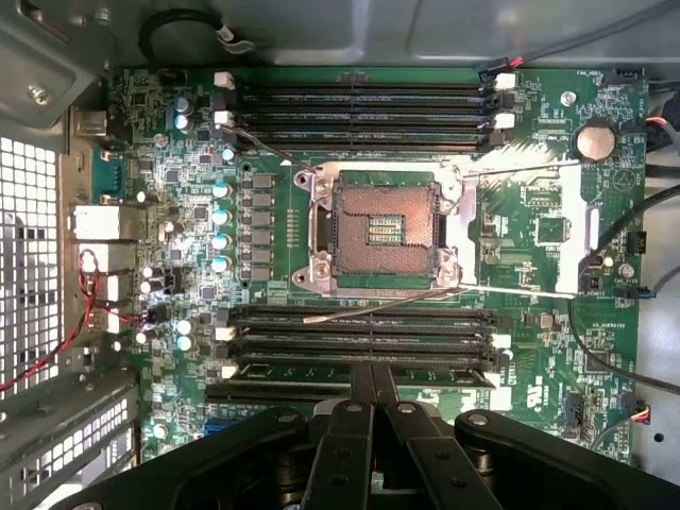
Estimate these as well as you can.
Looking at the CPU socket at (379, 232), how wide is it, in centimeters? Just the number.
8.6
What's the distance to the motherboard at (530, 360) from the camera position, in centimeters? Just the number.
23.4
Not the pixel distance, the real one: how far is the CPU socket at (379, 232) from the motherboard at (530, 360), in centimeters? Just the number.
11.2
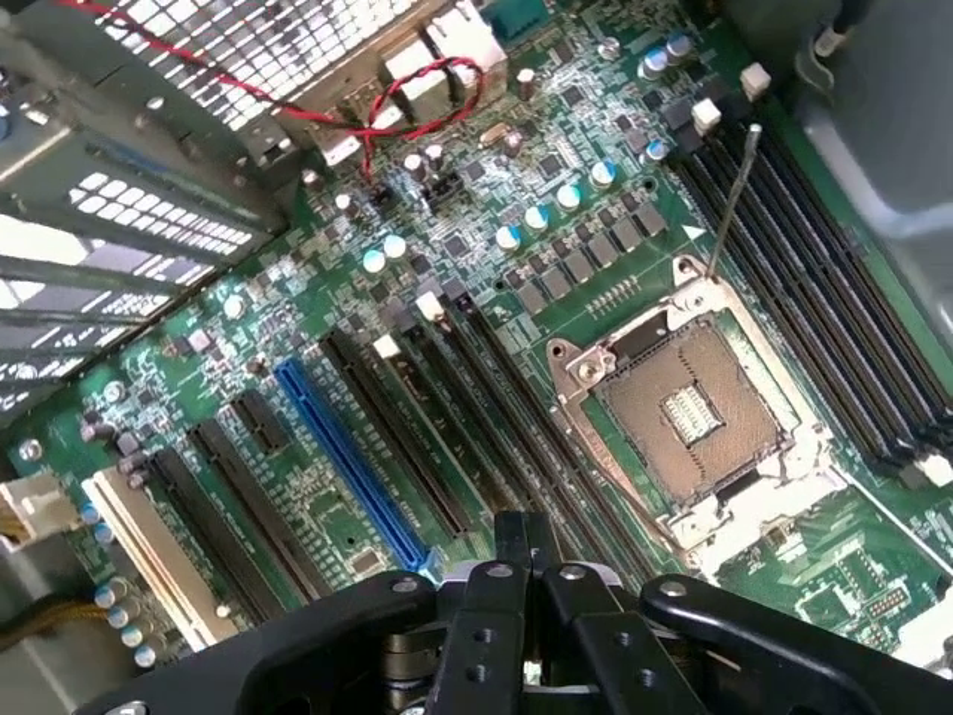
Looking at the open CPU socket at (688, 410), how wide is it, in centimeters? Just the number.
7.9
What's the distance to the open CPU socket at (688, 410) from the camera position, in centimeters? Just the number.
21.8
